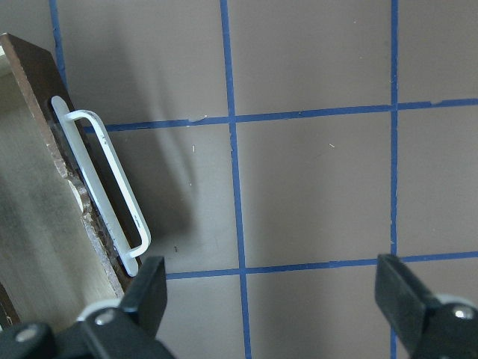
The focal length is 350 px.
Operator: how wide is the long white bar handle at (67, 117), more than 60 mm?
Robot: Nope.
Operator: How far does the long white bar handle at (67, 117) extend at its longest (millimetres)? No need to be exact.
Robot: It comes to about 162 mm.
